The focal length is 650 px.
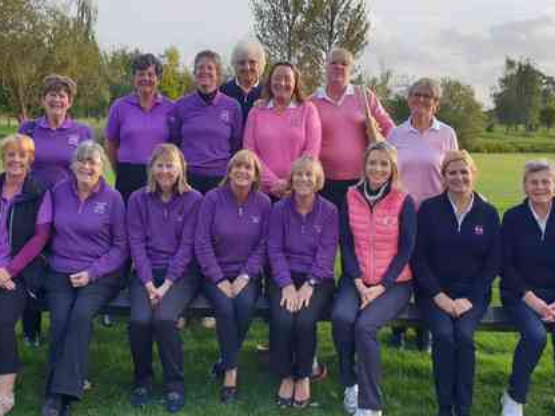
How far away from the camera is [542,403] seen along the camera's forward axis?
412 cm

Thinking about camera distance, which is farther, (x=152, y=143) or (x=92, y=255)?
(x=152, y=143)

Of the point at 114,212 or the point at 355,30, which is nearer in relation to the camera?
the point at 114,212

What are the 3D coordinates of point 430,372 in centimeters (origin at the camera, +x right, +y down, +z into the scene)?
(103, 112, 453)

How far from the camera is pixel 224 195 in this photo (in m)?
4.29

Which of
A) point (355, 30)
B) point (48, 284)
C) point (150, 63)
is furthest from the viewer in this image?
point (355, 30)

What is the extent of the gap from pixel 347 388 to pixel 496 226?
4.49 ft

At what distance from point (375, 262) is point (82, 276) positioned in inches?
72.4

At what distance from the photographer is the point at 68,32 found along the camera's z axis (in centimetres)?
4311

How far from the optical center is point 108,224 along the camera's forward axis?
417 cm

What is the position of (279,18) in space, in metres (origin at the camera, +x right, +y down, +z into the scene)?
(0.08, -9.04, 31.02)

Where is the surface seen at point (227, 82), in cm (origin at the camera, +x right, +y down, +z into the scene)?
(-39, -98, 508)

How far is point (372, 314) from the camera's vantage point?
13.1 ft

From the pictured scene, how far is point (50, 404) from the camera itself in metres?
3.58

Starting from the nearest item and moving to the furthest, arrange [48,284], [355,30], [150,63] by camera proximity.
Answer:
[48,284]
[150,63]
[355,30]

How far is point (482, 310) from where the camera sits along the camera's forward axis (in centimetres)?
405

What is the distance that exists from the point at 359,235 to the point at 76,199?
6.00 ft

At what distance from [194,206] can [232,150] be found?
0.82 metres

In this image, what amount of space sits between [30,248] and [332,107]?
237 centimetres

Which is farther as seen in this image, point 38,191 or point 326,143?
point 326,143

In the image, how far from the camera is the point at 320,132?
480 cm

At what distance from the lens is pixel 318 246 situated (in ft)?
14.0

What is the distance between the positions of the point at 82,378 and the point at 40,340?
47.2 inches
